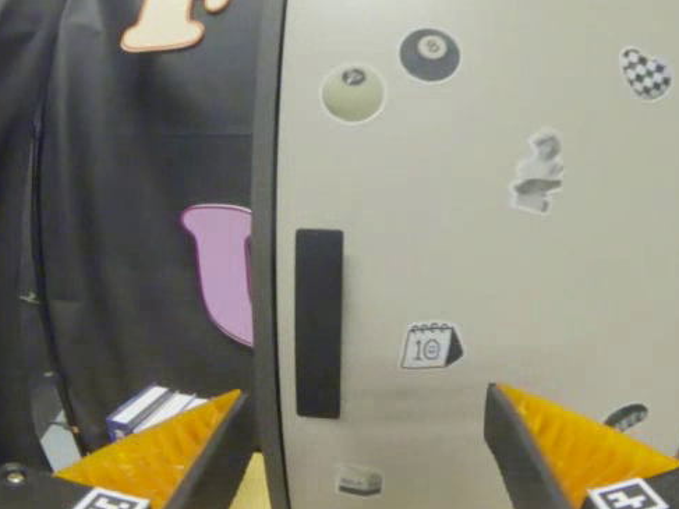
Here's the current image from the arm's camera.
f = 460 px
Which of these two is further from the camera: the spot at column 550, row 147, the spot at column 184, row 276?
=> spot at column 184, row 276
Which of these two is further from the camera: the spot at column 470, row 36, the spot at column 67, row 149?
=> spot at column 67, row 149
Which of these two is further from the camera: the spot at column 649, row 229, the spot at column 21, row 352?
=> spot at column 21, row 352
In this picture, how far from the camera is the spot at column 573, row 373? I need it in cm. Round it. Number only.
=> 30
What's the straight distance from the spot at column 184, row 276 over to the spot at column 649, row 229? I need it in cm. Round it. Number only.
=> 74
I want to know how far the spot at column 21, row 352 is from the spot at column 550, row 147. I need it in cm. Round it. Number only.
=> 106
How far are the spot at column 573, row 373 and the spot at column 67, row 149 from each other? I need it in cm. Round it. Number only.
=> 93
